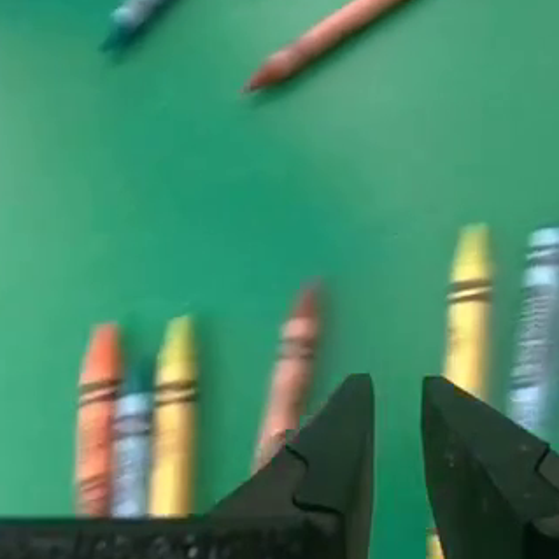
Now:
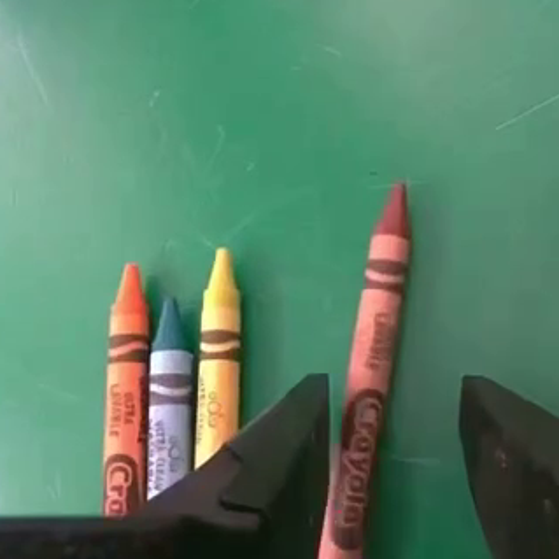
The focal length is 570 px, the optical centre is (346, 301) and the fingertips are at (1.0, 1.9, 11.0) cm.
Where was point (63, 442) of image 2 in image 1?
[40, 466]
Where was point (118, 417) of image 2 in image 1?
[92, 447]
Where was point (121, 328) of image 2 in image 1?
[99, 374]
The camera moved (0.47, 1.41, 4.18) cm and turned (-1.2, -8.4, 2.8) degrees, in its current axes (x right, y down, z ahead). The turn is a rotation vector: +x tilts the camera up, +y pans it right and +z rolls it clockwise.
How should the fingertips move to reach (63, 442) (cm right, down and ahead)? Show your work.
Match in image 1: (40, 466)
Lens distortion: small
Without the rotation = (40, 466) rotated by (1.2, 8.4, -2.8) degrees = (149, 455)
Shift in x = 149 - 63 = 86 px
Pixels from centre = 149 - 346 = -197 px
Depth = (focal length * move right - pixels from centre * move ahead) / shift = (570 * 0.47 - (-197) * 4.18) / 86 = (267.9 - (-823.46)) / 86 = 1091.36 / 86 = 12.7 cm
Right of the camera = (x - centre x) * depth / focal length = (63 - 346) * 12.7 / 570 = -6.3 cm
Down from the camera = (y - centre y) * depth / focal length = (442 - 301) * 12.7 / 570 = 3.1 cm
Offset = (right, down, depth) - fingertips = (-6.3, 3.1, 12.7) - (1.0, 1.9, 11.0) = (-7.3, 1.2, 1.7) cm
Would closing now pinch that exact spot? no
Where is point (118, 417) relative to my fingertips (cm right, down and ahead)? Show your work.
Match in image 1: (92, 447)
Lens distortion: small
Without the rotation = (92, 447) rotated by (1.2, 8.4, -2.8) degrees = (194, 437)
Shift in x = 194 - 118 = 76 px
Pixels from centre = 194 - 346 = -152 px
Depth = (focal length * move right - pixels from centre * move ahead) / shift = (570 * 0.47 - (-152) * 4.18) / 76 = (267.9 - (-635.36)) / 76 = 903.26 / 76 = 11.9 cm
Right of the camera = (x - centre x) * depth / focal length = (118 - 346) * 11.9 / 570 = -4.8 cm
Down from the camera = (y - centre y) * depth / focal length = (417 - 301) * 11.9 / 570 = 2.4 cm
Offset = (right, down, depth) - fingertips = (-4.8, 2.4, 11.9) - (1.0, 1.9, 11.0) = (-5.8, 0.5, 0.9) cm
Would closing now pinch that exact spot? no
